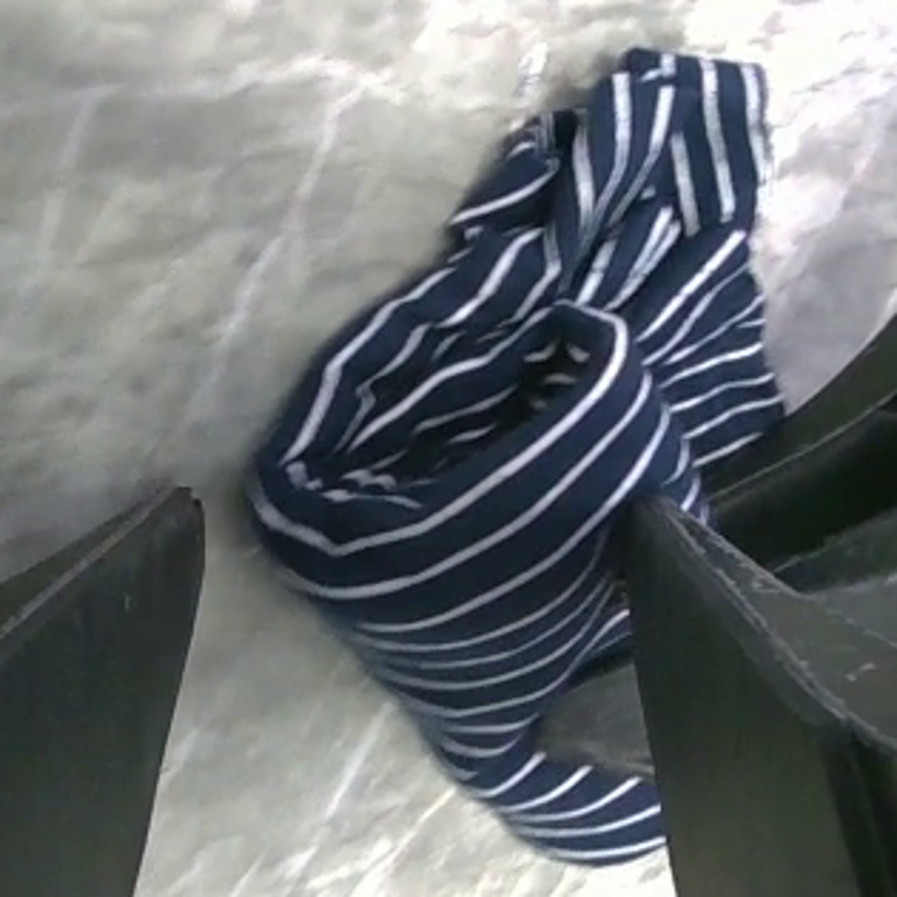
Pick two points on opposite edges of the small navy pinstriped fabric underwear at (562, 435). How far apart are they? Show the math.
True size ~ 5.9 cm
Edges: (310, 365), (700, 474)
Apparent size = sqrt((700 - 310)**2 + (474 - 365)**2) = 405 px
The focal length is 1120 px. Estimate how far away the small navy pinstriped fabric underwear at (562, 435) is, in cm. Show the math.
Depth = focal length * true size / apparent size = 1120 * 5.9 / 405 = 16.3 cm
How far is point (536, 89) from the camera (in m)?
0.171
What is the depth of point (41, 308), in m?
0.132
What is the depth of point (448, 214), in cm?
16.8
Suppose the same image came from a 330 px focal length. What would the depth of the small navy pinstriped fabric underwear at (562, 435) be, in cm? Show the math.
Depth = focal length * true size / apparent size = 330 * 5.9 / 405 = 4.8 cm
